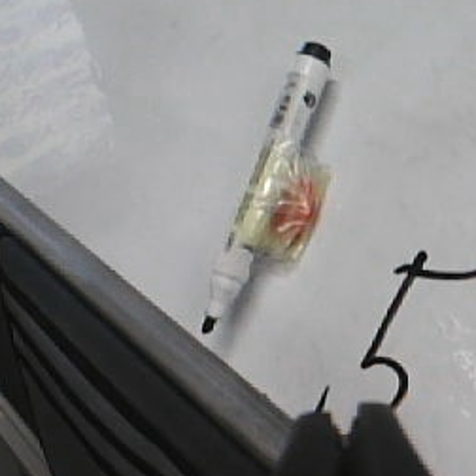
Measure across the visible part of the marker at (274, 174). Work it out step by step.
Real span ≈ 12.2 cm
Edge pixels: (220, 318), (324, 45)
Apparent span = √((324 − 220)² + (318 − 45)²) = 292 px
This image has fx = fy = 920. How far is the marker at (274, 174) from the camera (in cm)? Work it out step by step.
Distance = focal length × real span / apparent span = 920 × 12.2 / 292 = 38.4 cm
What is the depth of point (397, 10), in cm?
39.6
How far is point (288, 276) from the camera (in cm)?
38.8
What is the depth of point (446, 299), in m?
0.337
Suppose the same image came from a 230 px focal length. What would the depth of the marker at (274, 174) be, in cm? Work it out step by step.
Distance = focal length × real span / apparent span = 230 × 12.2 / 292 = 9.6 cm
